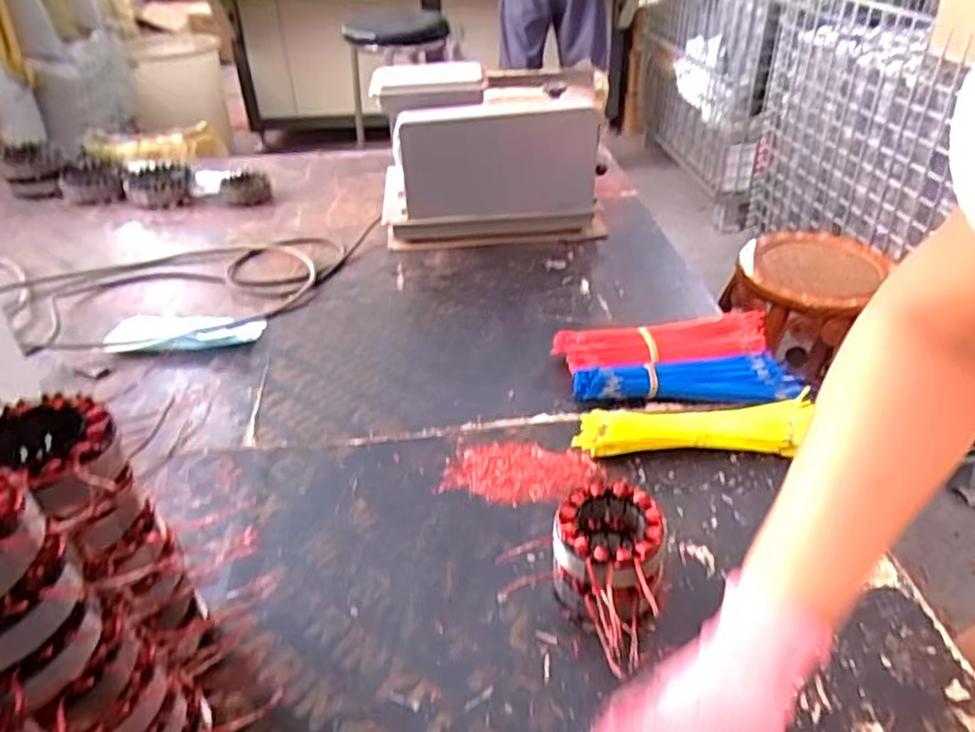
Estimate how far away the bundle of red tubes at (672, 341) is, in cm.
85.6
